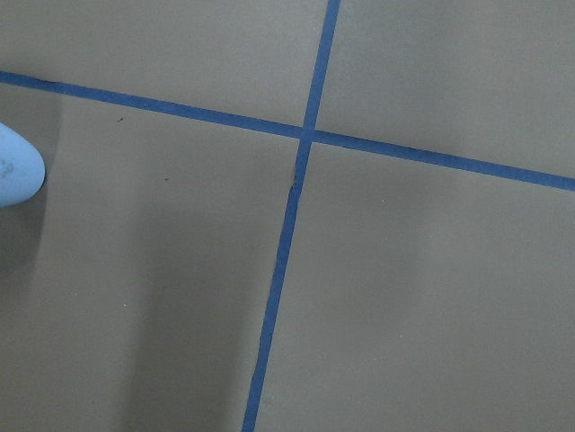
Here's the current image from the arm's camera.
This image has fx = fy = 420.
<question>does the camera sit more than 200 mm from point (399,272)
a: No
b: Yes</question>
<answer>b: Yes</answer>
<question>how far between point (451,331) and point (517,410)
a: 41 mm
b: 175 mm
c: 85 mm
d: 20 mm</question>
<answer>c: 85 mm</answer>
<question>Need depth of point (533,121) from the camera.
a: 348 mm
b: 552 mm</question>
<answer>a: 348 mm</answer>
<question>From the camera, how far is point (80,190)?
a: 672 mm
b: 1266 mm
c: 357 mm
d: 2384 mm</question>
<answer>c: 357 mm</answer>
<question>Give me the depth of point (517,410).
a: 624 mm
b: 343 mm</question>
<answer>b: 343 mm</answer>
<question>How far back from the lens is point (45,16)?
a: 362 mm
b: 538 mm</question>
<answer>a: 362 mm</answer>
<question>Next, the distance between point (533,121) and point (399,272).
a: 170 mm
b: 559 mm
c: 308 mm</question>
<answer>a: 170 mm</answer>
